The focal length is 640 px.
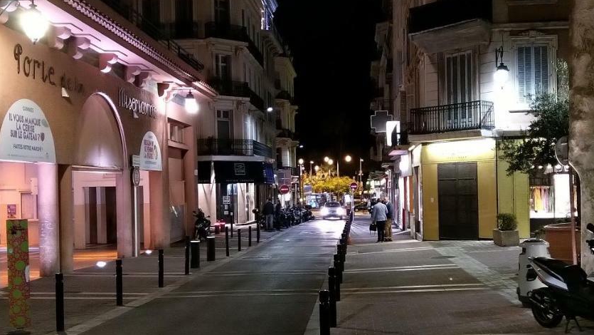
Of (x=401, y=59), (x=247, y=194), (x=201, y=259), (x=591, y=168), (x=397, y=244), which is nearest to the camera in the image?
(x=591, y=168)

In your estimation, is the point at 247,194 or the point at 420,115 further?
the point at 247,194

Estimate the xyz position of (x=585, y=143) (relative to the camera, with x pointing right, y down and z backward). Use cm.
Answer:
(407, -34, -893)

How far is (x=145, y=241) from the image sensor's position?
24558 mm

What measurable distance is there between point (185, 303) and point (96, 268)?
696 centimetres

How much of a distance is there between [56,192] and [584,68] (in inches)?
519

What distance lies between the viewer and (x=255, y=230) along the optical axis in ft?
129

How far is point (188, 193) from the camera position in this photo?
29993 millimetres

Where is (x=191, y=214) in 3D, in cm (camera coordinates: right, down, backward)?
(-496, 223, -3048)

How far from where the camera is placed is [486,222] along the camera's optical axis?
24.0 m

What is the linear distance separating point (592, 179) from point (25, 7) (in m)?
11.7

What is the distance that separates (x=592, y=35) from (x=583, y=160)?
5.66 ft

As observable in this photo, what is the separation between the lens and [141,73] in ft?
72.5

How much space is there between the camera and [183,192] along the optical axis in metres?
30.0

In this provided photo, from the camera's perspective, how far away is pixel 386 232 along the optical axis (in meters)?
27.4

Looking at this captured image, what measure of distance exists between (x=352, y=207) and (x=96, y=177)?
2162cm

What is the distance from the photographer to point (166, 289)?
573 inches

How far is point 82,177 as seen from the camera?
24.7 metres

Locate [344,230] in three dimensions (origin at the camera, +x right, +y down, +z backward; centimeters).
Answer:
(153, 201, -2048)

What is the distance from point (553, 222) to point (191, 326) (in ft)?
56.2

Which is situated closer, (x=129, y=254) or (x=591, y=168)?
(x=591, y=168)

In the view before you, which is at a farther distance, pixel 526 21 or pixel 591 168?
pixel 526 21

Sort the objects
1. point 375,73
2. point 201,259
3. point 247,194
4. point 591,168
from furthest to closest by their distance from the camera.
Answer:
point 375,73, point 247,194, point 201,259, point 591,168
